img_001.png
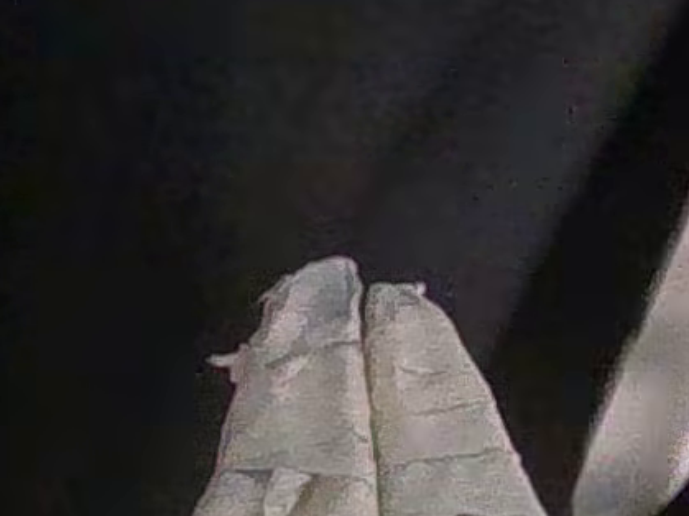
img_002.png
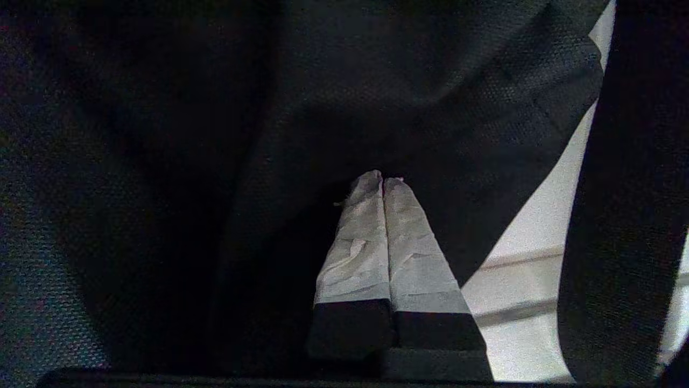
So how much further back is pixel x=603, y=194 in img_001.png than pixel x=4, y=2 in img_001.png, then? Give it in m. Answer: approx. 0.074 metres
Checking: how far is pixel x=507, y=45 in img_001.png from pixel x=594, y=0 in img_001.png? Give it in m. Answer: approx. 0.026 metres
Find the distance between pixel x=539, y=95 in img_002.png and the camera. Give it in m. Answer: approx. 0.181 metres
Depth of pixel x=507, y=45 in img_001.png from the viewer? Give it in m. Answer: approx. 0.285 metres
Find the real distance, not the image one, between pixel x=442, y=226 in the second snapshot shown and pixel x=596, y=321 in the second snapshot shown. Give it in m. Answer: approx. 0.115 metres
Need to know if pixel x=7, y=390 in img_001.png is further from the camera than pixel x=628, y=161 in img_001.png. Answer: no
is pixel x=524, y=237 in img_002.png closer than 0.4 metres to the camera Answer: yes
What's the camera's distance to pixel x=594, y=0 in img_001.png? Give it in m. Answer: approx. 0.289 metres
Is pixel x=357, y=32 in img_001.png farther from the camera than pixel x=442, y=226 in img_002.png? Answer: yes
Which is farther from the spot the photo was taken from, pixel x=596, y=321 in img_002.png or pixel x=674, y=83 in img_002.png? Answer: pixel x=596, y=321 in img_002.png
